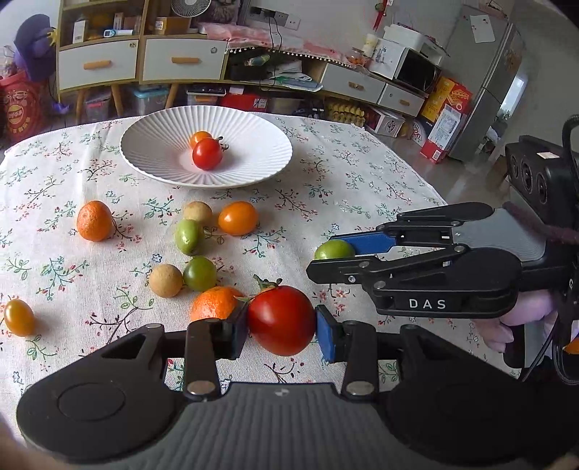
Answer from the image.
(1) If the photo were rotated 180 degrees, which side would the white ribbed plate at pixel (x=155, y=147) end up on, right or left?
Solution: Right.
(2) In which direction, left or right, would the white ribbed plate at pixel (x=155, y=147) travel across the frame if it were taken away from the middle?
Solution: Left.
